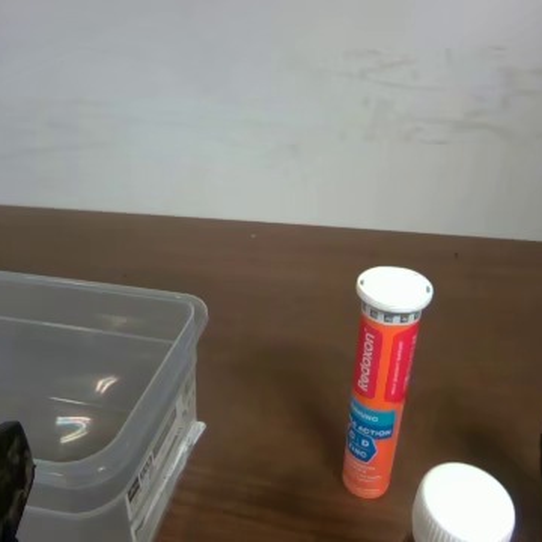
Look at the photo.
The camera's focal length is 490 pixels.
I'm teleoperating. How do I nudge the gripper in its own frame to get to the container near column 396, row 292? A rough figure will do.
6 centimeters right, 3 centimeters down and 12 centimeters forward

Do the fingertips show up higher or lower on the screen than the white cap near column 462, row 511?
Higher

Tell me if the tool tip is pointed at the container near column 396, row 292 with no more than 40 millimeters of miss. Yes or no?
No

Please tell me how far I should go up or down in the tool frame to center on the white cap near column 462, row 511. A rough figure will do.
6 centimeters down

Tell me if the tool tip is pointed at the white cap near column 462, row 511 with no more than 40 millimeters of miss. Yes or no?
No

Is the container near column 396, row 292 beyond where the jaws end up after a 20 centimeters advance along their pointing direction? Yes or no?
No

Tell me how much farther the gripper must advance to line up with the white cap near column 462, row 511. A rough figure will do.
About 3 centimeters

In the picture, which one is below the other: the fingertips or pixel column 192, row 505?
Pixel column 192, row 505

